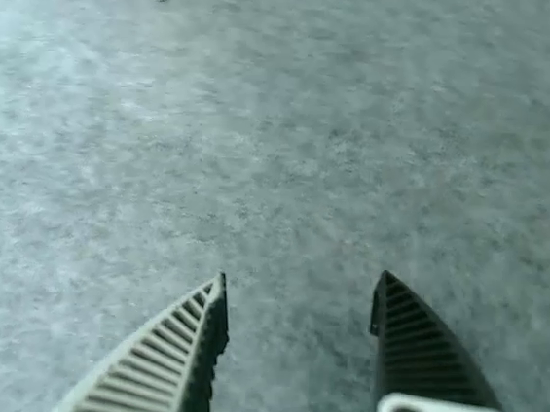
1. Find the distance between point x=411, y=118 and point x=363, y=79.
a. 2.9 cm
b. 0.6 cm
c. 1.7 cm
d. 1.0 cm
a
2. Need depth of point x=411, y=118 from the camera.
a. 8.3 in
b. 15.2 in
a
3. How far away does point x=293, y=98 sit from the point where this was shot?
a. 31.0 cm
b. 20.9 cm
b
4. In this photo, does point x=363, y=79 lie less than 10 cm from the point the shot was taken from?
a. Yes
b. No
b
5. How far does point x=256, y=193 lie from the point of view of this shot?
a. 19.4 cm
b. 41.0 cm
a
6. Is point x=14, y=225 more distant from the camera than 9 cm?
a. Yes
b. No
a
